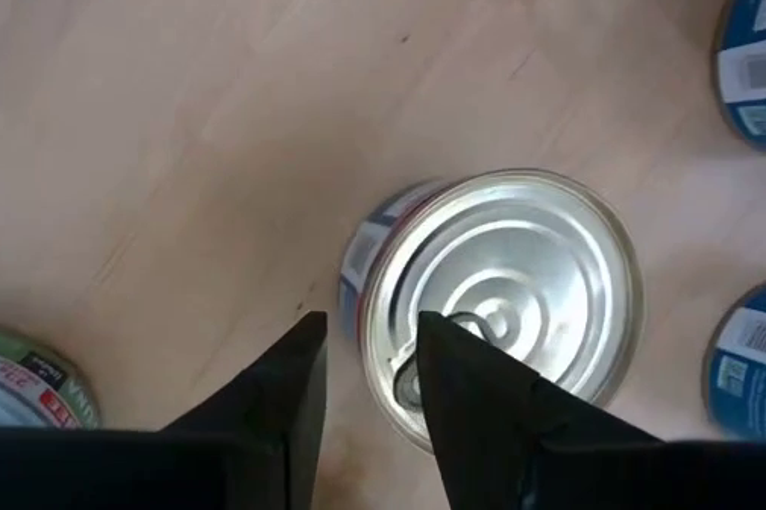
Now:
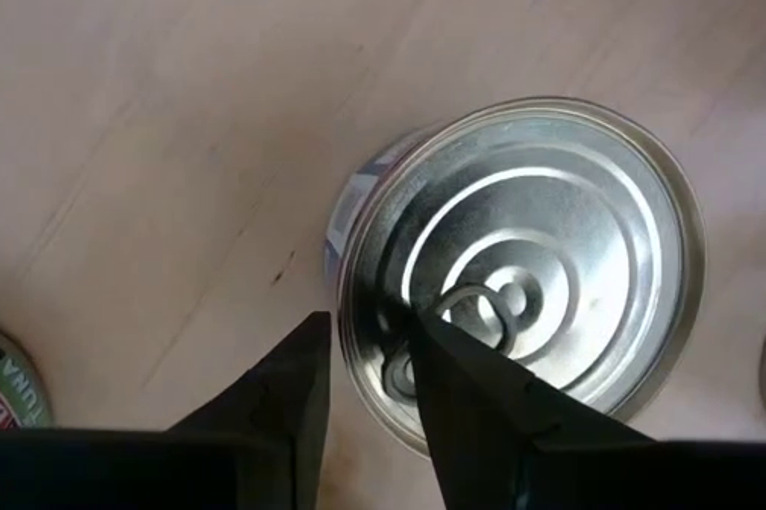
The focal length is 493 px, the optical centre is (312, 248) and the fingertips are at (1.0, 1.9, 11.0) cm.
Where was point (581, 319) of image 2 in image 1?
[551, 340]
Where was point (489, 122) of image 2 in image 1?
[479, 186]
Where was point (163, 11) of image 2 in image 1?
[211, 89]
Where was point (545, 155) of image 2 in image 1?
[521, 211]
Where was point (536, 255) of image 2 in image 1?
[514, 290]
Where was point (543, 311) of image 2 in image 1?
[521, 334]
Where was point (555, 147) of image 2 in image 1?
[529, 205]
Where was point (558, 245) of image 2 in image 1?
[532, 282]
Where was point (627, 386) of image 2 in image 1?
[588, 395]
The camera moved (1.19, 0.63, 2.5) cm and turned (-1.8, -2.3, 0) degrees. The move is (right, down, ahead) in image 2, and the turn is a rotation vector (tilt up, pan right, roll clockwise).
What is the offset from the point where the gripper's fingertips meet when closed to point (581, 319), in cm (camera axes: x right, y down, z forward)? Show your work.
In image 1: (551, 340)
Lens distortion: small
Corrected for the turn = (551, 340) rotated by (1.8, 2.3, 0) degrees = (575, 326)
Disparity in y = 326 - 319 = 7 px, too small to triangulate
Depth ≈ 10.6 cm
Right of the camera = (x - centre x) · depth / focal length = (581 - 312) · 10.6 / 493 = 5.8 cm
Down from the camera = (y - centre y) · depth / focal length = (319 - 248) · 10.6 / 493 = 1.5 cm
From the fingertips = (right, down, depth) - fingertips = (5.8, 1.5, 10.6) - (1.0, 1.9, 11.0) = (4.8, -0.4, -0.4) cm
Would the fingertips close on that exact spot? maybe
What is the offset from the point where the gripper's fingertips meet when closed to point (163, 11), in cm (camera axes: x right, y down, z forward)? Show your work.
In image 1: (211, 89)
Lens distortion: small
Corrected for the turn = (211, 89) rotated by (1.8, 2.3, 0) degrees = (231, 73)
Disparity in x = 231 - 163 = 68 px
Pixels from centre = 231 - 312 = -81 px
Depth = (focal length · move right - pixels from centre · move ahead) / disparity = (493 · 1.19 - (-81) · 2.5) / 68 = (586.67 - (-202.5)) / 68 = 789.17 / 68 = 11.6 cm
Right of the camera = (x - centre x) · depth / focal length = (163 - 312) · 11.6 / 493 = -3.5 cm
Down from the camera = (y - centre y) · depth / focal length = (11 - 248) · 11.6 / 493 = -5.6 cm
From the fingertips = (right, down, depth) - fingertips = (-3.5, -5.6, 11.6) - (1.0, 1.9, 11.0) = (-4.5, -7.5, 0.6) cm
Would the fingertips close on that exact spot? no
